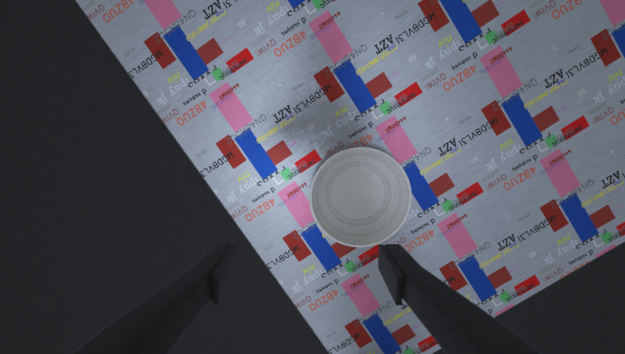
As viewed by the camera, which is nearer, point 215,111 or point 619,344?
point 215,111

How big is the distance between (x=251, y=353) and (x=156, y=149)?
0.93 metres

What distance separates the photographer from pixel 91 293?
1.54 meters

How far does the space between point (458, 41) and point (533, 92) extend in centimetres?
11.5

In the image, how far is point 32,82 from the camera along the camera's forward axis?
1414mm

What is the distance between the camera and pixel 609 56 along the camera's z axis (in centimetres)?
46.1

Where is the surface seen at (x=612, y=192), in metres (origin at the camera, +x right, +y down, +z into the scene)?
(0.394, 0.021, 0.486)

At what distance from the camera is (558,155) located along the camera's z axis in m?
0.48

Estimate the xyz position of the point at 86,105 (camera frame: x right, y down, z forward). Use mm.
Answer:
(-868, -273, 1423)

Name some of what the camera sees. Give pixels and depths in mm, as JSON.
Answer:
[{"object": "bowl", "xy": [360, 197], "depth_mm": 489}]

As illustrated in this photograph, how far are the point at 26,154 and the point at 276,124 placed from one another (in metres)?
1.45

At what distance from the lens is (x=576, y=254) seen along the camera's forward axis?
500mm

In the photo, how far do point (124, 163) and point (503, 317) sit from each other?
1.65m

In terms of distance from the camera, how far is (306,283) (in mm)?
513

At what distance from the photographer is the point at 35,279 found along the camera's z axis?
5.037 ft

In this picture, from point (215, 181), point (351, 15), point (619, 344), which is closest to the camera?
point (351, 15)

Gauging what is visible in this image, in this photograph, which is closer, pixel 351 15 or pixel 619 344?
pixel 351 15

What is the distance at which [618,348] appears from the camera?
60.50 inches
